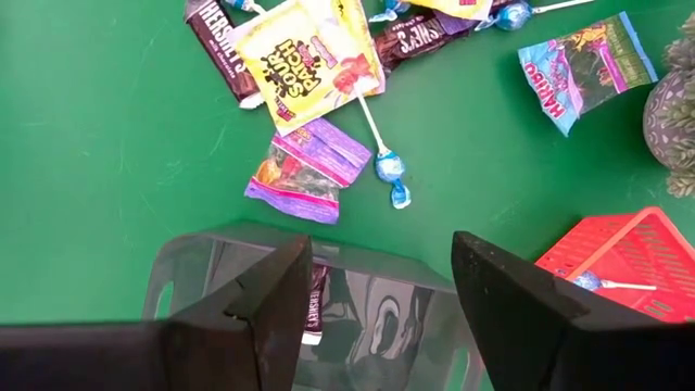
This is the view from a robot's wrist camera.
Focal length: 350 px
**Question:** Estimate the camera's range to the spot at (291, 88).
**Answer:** 25cm or so.

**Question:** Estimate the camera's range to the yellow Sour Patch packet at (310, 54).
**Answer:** 25cm or so.

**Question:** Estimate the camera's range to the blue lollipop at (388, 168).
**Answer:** 26cm or so.

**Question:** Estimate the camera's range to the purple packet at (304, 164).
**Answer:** 26cm or so.

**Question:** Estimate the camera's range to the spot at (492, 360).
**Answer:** 8cm or so.

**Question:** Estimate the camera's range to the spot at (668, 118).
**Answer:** 22cm or so.

